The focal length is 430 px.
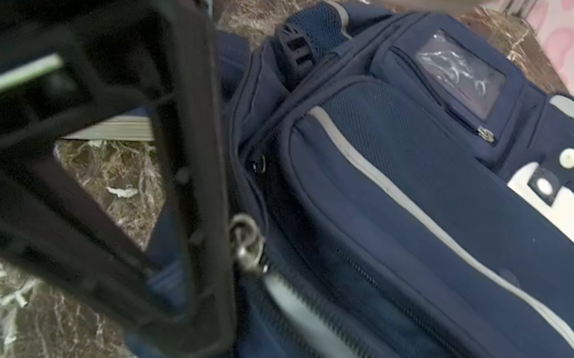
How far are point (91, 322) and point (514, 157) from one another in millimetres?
294

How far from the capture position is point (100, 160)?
0.307 meters

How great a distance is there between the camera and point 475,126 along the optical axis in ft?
1.020

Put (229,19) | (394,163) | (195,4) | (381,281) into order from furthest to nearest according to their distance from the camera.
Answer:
(229,19) > (394,163) > (381,281) > (195,4)

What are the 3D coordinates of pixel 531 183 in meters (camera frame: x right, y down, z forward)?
(0.183, 0.002, 0.298)

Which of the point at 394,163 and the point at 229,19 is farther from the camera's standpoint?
the point at 229,19

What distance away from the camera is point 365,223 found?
0.191 m

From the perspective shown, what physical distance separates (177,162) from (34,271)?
37 mm

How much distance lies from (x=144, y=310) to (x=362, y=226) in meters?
0.102

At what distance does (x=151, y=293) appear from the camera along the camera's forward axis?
11.4cm

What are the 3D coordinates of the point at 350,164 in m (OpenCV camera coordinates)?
(0.032, -0.006, 0.214)

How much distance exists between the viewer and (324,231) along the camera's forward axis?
182 millimetres

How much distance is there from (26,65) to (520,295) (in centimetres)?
20.4

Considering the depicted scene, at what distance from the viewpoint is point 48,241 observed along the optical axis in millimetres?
104

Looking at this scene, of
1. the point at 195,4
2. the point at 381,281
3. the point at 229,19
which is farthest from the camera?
the point at 229,19

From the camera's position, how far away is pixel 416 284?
174 mm

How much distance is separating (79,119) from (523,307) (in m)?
0.192

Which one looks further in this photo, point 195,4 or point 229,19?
point 229,19

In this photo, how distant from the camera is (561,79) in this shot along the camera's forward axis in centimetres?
59.8

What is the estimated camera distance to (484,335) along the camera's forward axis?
17.0 centimetres

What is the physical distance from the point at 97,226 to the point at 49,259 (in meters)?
0.019

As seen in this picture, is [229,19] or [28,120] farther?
[229,19]

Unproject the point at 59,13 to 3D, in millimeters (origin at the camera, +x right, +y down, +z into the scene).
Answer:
(-35, -24, 85)
